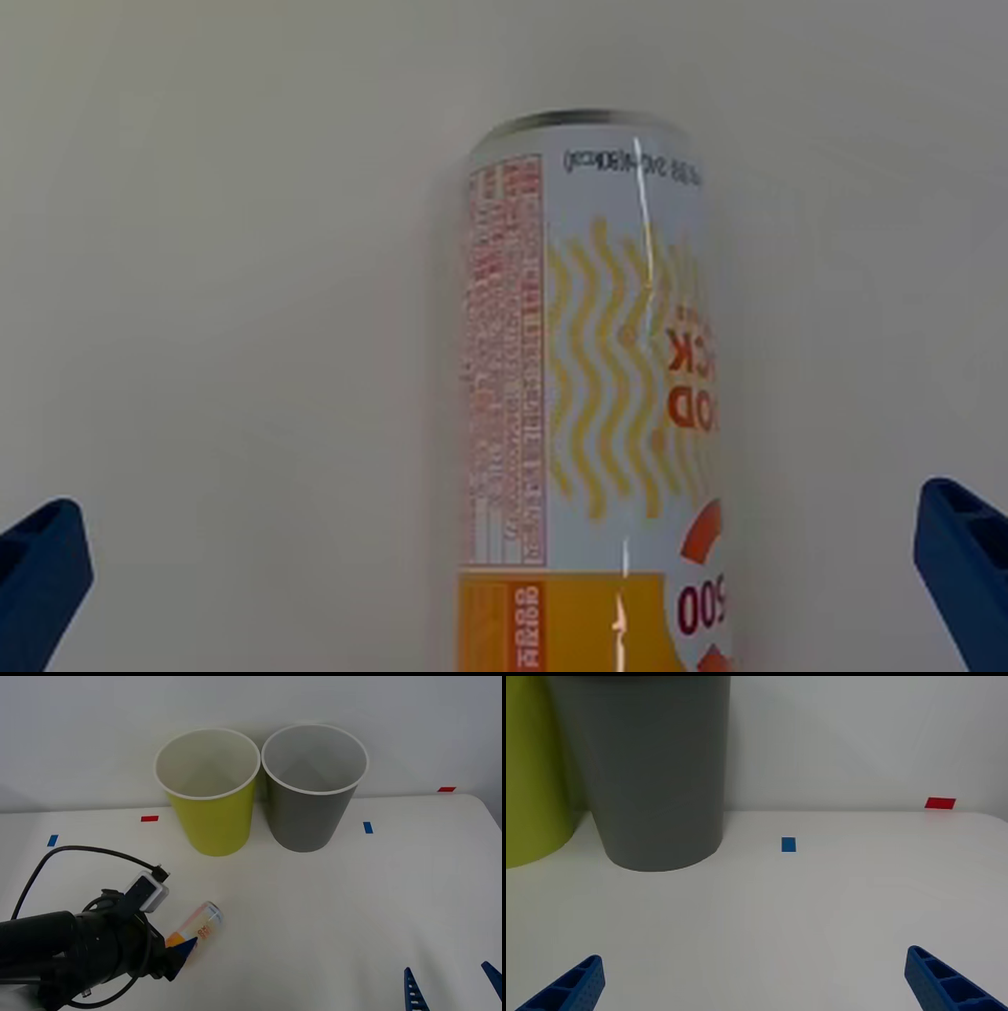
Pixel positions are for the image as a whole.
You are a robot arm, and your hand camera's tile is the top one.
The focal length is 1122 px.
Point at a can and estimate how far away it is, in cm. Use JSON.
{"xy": [596, 485], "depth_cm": 19.8}
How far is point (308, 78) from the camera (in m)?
0.285
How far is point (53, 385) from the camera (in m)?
0.265
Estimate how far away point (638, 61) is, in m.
0.276
